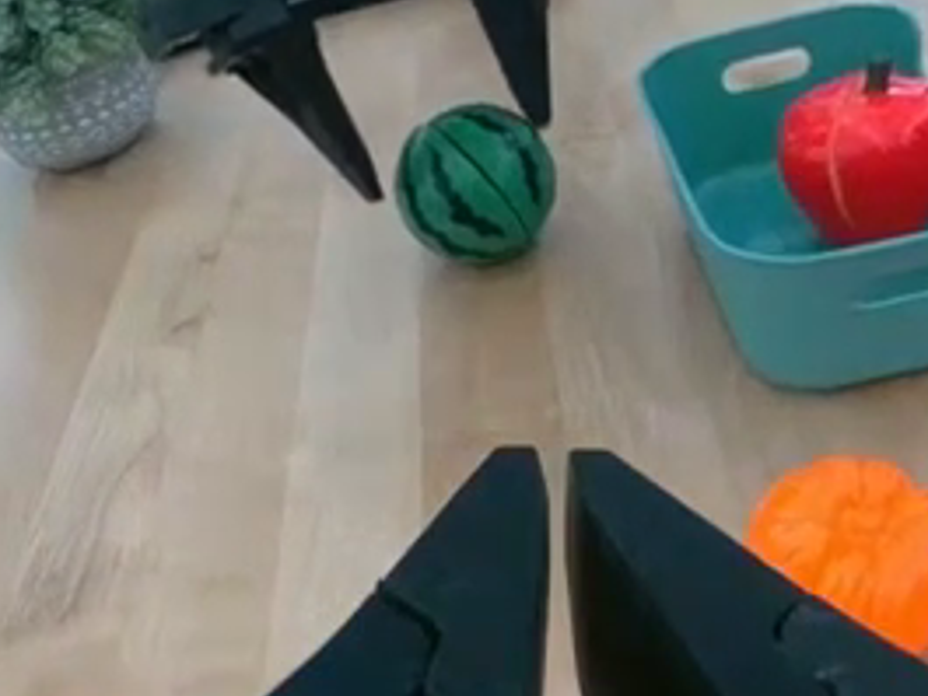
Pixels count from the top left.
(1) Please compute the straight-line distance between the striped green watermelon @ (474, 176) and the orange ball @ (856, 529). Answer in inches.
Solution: 8 in
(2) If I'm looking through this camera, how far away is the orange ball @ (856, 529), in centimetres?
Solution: 26 cm
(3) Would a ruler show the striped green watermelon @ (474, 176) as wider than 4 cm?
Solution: yep
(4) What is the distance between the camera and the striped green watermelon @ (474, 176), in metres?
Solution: 0.42 m
